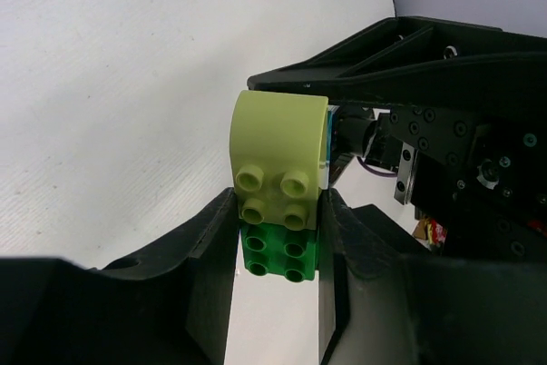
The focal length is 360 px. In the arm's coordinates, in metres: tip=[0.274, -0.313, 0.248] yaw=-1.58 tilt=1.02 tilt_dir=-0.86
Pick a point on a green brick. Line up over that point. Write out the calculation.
Green brick: at (275, 250)
Spot straight below the gripper: (67, 127)
Offset right in the image ≈ -0.010 m (as if seen from straight overhead; perspective puts the point's pixel right of the landing spot)
Offset up in the image ≈ -0.017 m
Image right, in the arm's axes = (cos(yaw), sin(yaw)) = (cos(-1.58), sin(-1.58)) = (-0.009, -1.000)
Image up, in the arm's axes = (-sin(yaw), cos(yaw)) = (1.000, -0.009)
Move = offset right × image right + offset up × image up = -0.010 × (-0.009, -1.000) + (-0.017) × (1.000, -0.009) = (-0.017, 0.010) m
Target = tip + move = (0.274, -0.313) + (-0.017, 0.010) = (0.257, -0.303) m
Length of the move = √((-0.017)² + 0.010²) = 0.01972 m
Already lined up (within 0.02 m)? 0.01972 < 0.02, so yes
